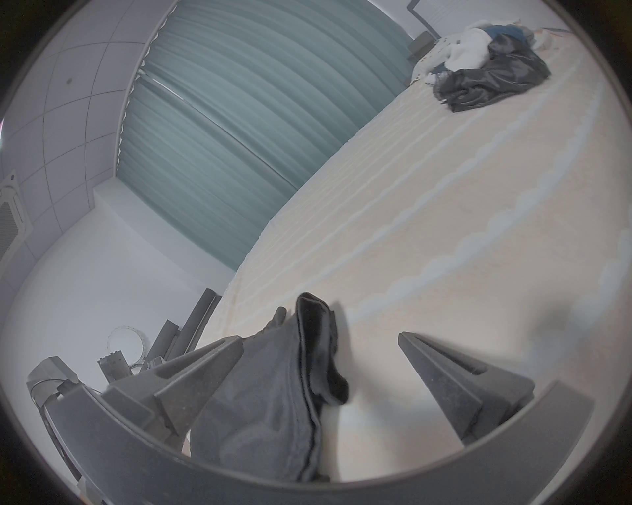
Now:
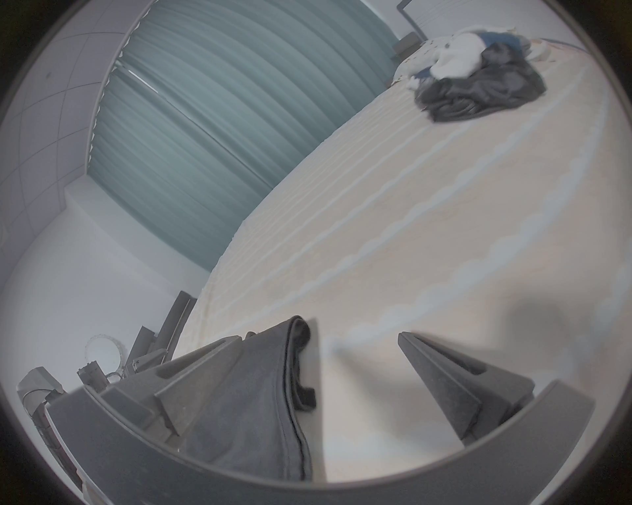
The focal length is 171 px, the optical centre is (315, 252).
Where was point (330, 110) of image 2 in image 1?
[352, 112]
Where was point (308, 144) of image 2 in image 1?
[332, 146]
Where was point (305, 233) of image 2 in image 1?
[337, 217]
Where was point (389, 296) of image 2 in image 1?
[426, 250]
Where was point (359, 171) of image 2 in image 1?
[387, 159]
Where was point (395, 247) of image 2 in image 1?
[427, 212]
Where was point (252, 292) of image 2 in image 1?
[283, 275]
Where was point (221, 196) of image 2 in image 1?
[248, 197]
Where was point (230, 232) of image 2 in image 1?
[256, 233]
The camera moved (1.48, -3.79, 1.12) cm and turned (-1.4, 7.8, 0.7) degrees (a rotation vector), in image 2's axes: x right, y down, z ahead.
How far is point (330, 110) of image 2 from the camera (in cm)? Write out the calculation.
Same point in image 1: (352, 112)
Lens distortion: too large to triangulate
Depth ≈ 110.7 cm
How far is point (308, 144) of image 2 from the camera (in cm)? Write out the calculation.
Same point in image 1: (332, 146)
Lens distortion: too large to triangulate
Depth ≈ 128.7 cm
